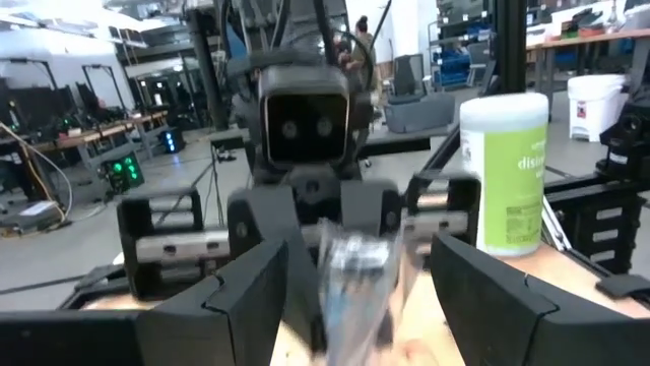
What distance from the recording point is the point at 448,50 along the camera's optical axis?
17.392 feet

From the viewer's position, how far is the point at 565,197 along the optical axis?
1.823ft

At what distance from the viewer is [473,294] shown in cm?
8.0

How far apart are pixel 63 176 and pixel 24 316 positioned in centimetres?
479.3

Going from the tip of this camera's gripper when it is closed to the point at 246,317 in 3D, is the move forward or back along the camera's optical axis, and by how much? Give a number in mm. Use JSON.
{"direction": "back", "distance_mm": 42}

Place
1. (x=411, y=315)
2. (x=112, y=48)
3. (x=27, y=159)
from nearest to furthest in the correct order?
1. (x=411, y=315)
2. (x=27, y=159)
3. (x=112, y=48)

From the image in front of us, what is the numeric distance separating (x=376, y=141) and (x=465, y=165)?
0.534 meters

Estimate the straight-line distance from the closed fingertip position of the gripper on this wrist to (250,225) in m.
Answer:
0.057

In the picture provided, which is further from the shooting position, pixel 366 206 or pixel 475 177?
pixel 475 177

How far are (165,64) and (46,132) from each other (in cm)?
208.8

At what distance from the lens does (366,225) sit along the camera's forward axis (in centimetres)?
14.6

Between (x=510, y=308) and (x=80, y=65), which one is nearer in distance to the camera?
(x=510, y=308)

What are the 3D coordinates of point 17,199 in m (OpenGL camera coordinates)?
(-3.597, -0.155, -3.779)

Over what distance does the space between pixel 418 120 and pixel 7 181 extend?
4635 mm

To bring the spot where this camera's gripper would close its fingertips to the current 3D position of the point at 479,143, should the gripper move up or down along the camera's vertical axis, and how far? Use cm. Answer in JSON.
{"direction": "up", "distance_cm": 7.4}

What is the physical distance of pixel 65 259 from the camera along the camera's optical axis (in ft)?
8.721

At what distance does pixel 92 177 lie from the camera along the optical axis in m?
3.917

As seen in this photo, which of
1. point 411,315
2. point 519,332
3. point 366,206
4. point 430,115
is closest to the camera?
point 519,332

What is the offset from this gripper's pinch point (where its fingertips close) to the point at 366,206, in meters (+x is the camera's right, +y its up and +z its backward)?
(0.008, 0.010, -0.043)

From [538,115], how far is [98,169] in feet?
15.484

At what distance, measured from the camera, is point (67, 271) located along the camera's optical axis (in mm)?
2443

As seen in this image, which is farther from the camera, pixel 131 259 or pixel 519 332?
pixel 131 259

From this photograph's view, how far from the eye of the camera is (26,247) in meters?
3.020

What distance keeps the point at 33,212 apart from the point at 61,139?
0.839 metres

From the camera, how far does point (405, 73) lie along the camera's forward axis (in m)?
4.831

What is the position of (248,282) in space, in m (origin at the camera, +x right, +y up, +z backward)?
(-0.017, -0.020, -0.070)

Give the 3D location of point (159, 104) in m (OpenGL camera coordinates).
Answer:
(-2.689, 1.316, -5.242)
